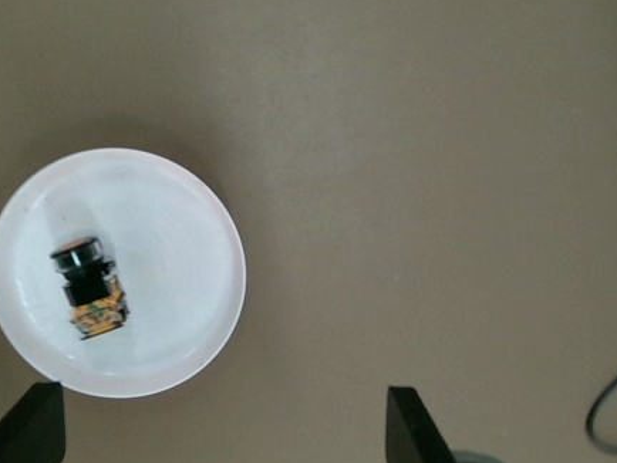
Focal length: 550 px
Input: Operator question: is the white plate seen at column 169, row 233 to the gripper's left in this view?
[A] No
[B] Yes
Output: [B] Yes
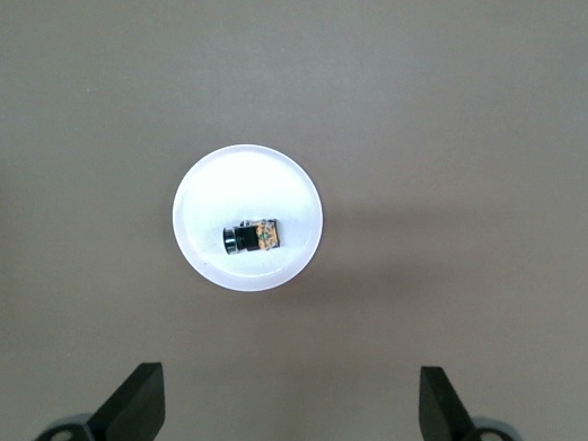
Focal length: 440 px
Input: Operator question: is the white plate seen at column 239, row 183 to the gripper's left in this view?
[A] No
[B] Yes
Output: [B] Yes
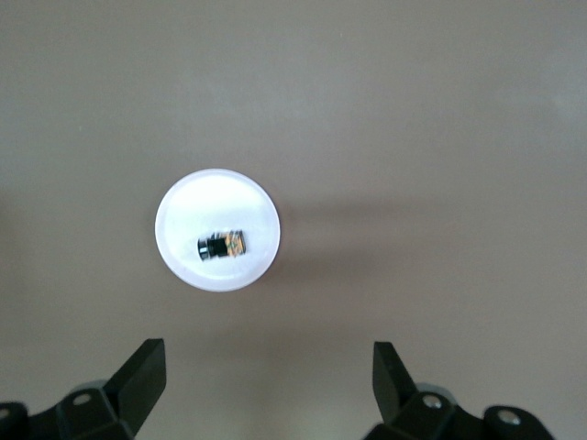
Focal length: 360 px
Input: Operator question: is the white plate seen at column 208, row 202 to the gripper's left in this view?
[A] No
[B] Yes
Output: [B] Yes
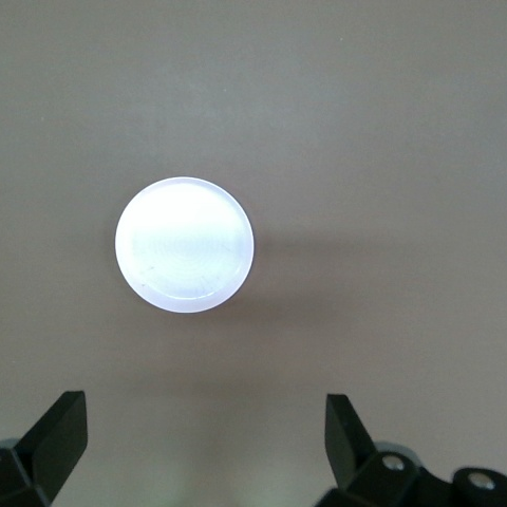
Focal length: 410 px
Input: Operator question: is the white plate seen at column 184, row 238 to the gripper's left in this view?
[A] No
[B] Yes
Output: [B] Yes
